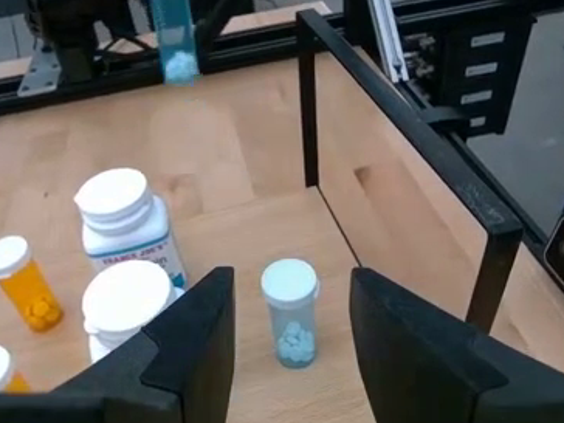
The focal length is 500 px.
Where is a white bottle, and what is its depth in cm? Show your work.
Position in the image: (124, 213)
Opposite edges: (83, 247), (170, 221)
Size in pixels = sqrt((170 - 83)^2 + (247 - 221)^2) = 91 px
Actual size: about 4.9 cm
Distance from the camera = focal length * actual size / size in pixels = 500 * 4.9 / 91 = 26.9 cm
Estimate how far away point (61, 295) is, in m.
0.34
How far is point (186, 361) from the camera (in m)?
0.07
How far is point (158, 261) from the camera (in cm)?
28.9
